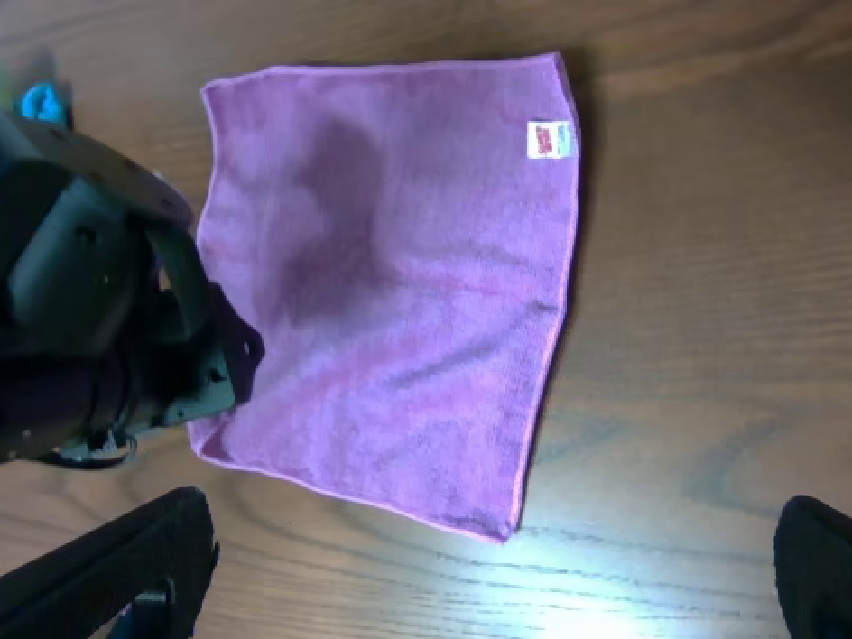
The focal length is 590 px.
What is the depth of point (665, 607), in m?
0.303
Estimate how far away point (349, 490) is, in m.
0.384
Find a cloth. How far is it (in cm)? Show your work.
Location: (388, 226)
Edges: (376, 505), (393, 65)
Span in pixels = √((393 - 376)² + (505 - 65)²) = 440 px
Physical span ≈ 29.4 cm
Distance from the camera = focal length × physical span / span in pixels = 590 × 29.4 / 440 = 39.4 cm
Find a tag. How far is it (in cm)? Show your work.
Location: (549, 134)
Edges: (527, 139), (573, 139)
Span in pixels = 573 - 527 = 46 px
Physical span ≈ 2.7 cm
Distance from the camera = focal length × physical span / span in pixels = 590 × 2.7 / 46 = 34.6 cm
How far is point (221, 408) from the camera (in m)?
0.287
